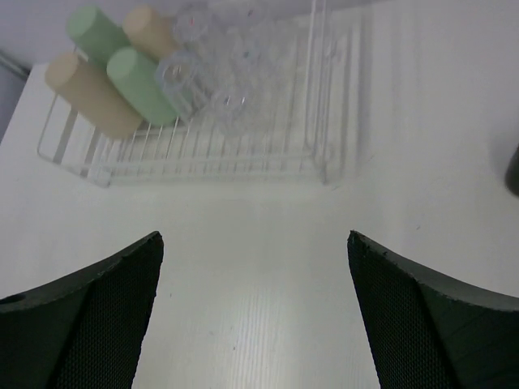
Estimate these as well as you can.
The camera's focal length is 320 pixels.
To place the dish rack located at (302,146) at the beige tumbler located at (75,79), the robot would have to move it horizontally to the left in the image.
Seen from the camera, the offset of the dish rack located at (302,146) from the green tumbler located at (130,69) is 24 centimeters right, 10 centimeters down and 4 centimeters forward.
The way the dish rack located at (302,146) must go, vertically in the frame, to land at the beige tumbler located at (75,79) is up.
